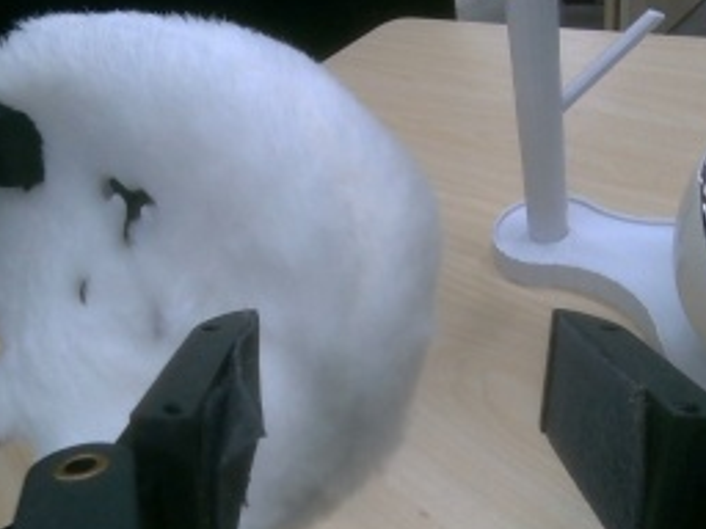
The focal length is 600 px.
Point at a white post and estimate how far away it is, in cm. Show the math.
Position in the image: (530, 15)
Endpoints: (517, 113), (562, 111)
Span in pixels = √((562 − 517)² + (113 − 111)²) = 45 px
Physical span ≈ 1.8 cm
Depth = focal length × physical span / span in pixels = 600 × 1.8 / 45 = 24.0 cm
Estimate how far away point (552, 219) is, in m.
0.295
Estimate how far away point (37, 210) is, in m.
0.166
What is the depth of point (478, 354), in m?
0.282
